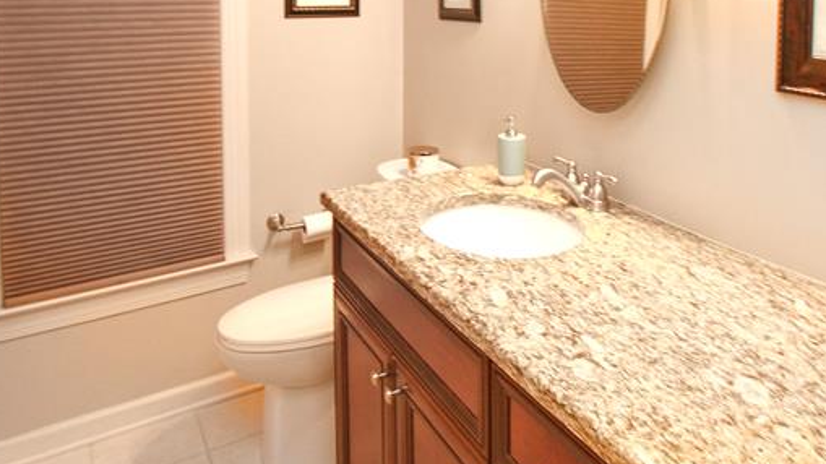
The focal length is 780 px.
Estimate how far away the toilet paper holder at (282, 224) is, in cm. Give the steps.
Opposite edges: (265, 223), (304, 223)
True size ≈ 13.9 cm
Size in pixels = 304 - 265 = 39 px
Distance = focal length × true size / size in pixels = 780 × 13.9 / 39 = 278.0 cm
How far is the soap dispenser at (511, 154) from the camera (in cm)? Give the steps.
Opposite edges: (511, 116), (511, 185)
True size ≈ 17.8 cm
Size in pixels = 185 - 116 = 69 px
Distance = focal length × true size / size in pixels = 780 × 17.8 / 69 = 201.2 cm
